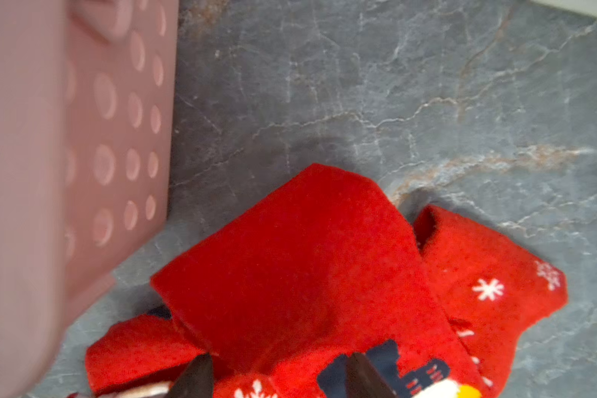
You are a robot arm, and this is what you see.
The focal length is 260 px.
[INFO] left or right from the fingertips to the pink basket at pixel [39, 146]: Left.
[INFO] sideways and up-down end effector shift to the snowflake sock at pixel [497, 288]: 100 millimetres right and 13 millimetres up.
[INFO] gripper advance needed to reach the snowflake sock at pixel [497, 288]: 27 millimetres.
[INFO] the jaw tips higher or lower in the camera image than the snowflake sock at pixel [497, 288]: Lower.
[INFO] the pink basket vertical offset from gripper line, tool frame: 82 millimetres up.
